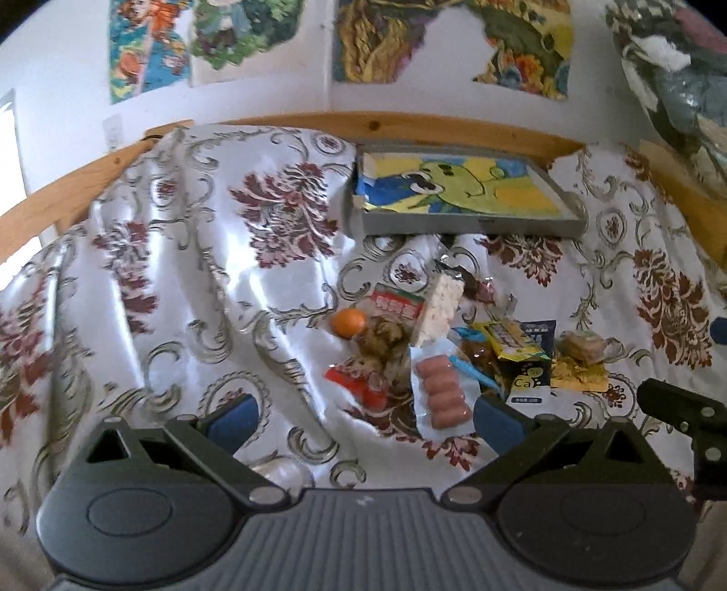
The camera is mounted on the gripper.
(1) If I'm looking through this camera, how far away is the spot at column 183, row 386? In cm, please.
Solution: 26.2 centimeters.
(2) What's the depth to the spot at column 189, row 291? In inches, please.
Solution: 13.2 inches.
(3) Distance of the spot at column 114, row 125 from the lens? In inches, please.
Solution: 21.9 inches.
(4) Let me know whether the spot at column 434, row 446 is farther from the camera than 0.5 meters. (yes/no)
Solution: No.
